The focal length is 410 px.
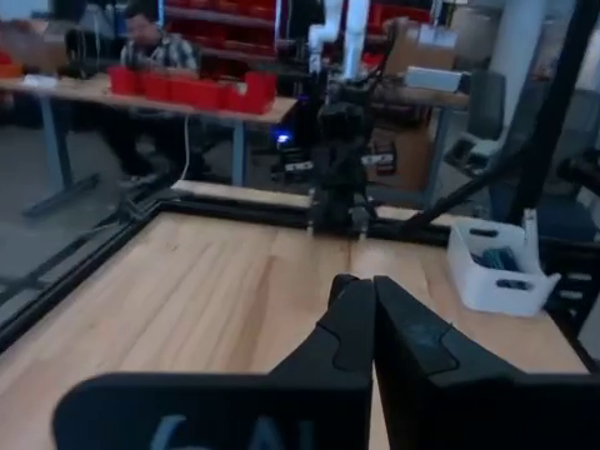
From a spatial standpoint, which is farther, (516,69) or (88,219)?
(516,69)

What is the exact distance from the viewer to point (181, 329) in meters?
0.548

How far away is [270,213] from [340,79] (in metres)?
0.320

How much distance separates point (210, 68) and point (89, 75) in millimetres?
1128

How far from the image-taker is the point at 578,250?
0.816 meters

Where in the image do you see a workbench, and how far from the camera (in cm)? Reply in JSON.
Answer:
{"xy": [39, 85], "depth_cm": 237.2}

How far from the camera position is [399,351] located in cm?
7.4

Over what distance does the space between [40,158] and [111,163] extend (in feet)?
1.865

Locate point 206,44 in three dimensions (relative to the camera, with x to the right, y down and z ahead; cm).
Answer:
(-80.5, -158.3, 364.8)

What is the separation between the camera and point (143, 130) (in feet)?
10.053

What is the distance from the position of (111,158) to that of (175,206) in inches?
126.34

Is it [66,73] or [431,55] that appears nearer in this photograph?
[431,55]

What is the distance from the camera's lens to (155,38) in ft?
10.791

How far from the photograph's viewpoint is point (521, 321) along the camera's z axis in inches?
23.85

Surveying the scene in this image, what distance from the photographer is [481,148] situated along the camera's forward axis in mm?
2700

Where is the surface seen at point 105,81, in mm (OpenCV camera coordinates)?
(-1224, -908, 2699)

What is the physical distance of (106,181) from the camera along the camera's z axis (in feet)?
10.624
